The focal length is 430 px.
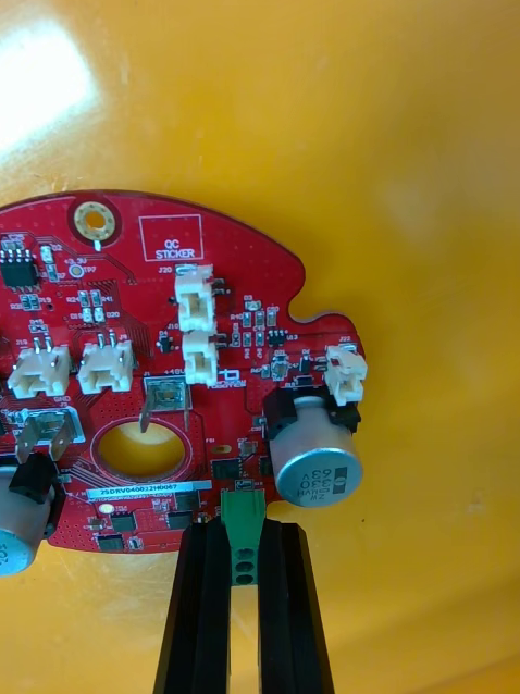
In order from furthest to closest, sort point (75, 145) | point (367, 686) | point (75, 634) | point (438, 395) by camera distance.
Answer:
point (367, 686) → point (75, 634) → point (438, 395) → point (75, 145)

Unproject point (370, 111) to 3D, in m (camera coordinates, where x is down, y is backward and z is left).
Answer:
(-0.042, -0.076, -0.020)

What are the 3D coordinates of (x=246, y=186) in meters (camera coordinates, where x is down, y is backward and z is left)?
(-0.030, -0.079, 0.003)

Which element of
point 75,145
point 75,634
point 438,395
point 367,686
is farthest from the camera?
point 367,686

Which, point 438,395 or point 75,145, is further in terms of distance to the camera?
point 438,395

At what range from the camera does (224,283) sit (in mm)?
77

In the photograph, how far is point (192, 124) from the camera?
74 millimetres

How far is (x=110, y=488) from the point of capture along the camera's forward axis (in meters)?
0.096

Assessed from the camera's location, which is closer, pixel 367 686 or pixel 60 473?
pixel 60 473

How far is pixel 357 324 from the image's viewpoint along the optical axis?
0.093m

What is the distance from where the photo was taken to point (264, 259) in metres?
0.076

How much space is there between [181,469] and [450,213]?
7.9cm

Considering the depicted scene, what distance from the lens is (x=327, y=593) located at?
0.417 ft

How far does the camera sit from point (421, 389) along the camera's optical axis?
0.101 m

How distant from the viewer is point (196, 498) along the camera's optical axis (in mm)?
100

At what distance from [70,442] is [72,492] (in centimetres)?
1.5

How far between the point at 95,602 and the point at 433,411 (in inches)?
4.15

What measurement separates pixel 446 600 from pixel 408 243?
11.4 centimetres

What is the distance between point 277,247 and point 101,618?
11.7 centimetres

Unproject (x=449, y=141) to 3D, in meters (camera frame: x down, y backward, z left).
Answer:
(-0.039, -0.079, -0.036)

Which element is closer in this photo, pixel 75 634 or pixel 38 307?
pixel 38 307

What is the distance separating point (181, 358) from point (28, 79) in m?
0.054

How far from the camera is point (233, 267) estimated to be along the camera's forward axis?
76mm
